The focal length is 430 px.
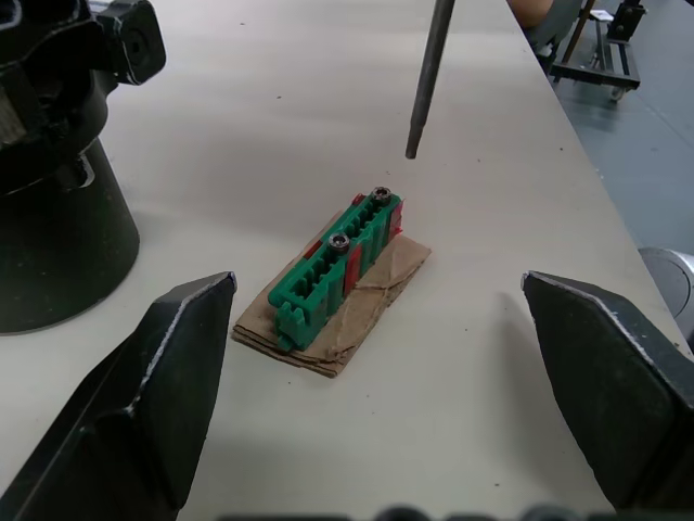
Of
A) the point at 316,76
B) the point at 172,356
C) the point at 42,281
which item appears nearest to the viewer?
the point at 172,356

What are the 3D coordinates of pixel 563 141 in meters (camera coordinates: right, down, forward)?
(0.085, -0.046, 0.167)

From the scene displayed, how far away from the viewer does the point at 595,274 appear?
117 mm

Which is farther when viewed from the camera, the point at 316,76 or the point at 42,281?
the point at 316,76

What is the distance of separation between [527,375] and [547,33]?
79.4 centimetres

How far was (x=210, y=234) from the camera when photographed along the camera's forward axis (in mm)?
124

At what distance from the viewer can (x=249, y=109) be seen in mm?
175

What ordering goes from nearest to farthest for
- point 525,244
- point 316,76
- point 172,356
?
1. point 172,356
2. point 525,244
3. point 316,76

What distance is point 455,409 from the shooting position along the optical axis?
0.293ft

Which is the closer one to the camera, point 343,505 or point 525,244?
point 343,505

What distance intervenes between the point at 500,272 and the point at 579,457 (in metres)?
0.049

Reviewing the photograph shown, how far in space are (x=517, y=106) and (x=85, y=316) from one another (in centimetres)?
18.1

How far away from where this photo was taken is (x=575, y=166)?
15.5cm

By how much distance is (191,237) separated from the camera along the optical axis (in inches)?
4.84

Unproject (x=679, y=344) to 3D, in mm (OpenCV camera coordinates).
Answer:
(76, 19, 96)

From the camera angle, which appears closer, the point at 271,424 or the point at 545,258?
the point at 271,424

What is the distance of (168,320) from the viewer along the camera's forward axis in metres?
0.073

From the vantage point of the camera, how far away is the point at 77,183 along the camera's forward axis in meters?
0.085

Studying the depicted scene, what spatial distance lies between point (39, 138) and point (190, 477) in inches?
2.56

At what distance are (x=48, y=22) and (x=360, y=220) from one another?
72mm

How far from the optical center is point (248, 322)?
101 millimetres

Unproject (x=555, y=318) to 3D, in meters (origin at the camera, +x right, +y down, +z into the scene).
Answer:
(0.043, 0.012, 0.087)
